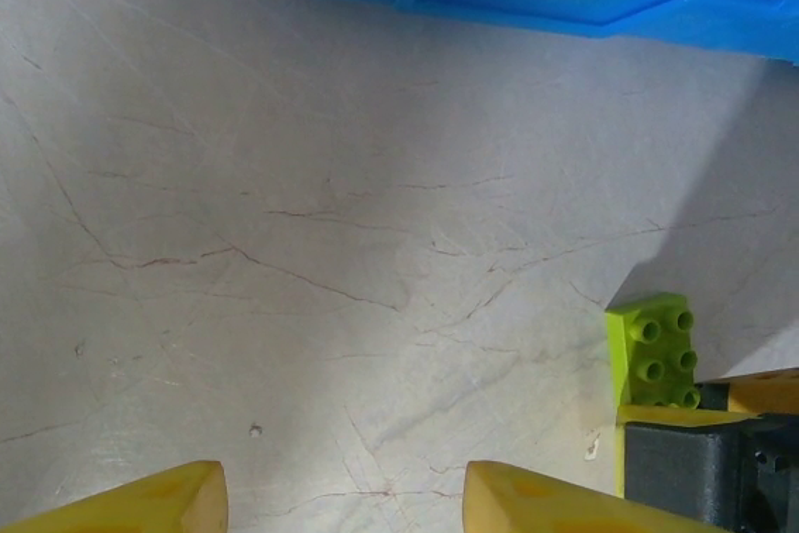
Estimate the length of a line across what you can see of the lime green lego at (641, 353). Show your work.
Actual size ≈ 3.0 cm
Endpoints: (610, 357), (691, 349)
Apparent size = sqrt((691 - 610)^2 + (357 - 349)^2) = 81 px
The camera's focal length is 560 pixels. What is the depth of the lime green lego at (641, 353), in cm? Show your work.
Distance = focal length * actual size / apparent size = 560 * 3.0 / 81 = 20.7 cm
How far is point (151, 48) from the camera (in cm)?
16.1
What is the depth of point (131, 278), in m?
0.17
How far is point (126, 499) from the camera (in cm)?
7.5
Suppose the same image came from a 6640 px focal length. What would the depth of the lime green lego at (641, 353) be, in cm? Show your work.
Distance = focal length * actual size / apparent size = 6640 * 3.0 / 81 = 245.9 cm
